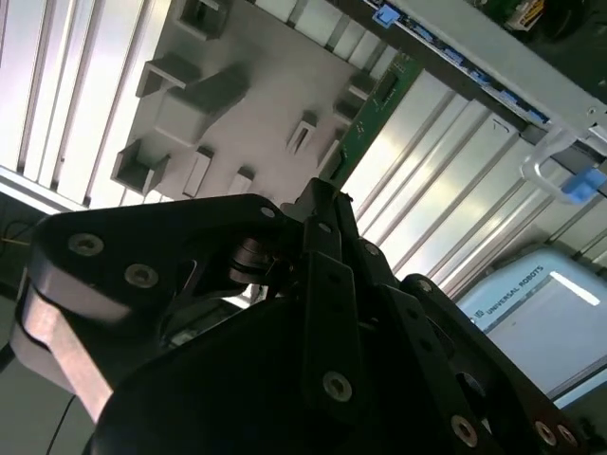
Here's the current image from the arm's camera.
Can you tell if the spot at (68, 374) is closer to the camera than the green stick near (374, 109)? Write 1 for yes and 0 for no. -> 1
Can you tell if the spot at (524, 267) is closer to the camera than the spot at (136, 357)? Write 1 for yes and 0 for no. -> 0
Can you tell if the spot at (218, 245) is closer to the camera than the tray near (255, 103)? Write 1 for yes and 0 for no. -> 1
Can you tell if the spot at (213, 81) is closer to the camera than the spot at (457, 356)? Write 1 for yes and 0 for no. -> 0
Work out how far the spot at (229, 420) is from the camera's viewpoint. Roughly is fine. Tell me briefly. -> Estimated at 6 cm.
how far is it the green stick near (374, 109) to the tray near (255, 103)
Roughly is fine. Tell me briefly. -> Best guess: 22 cm.
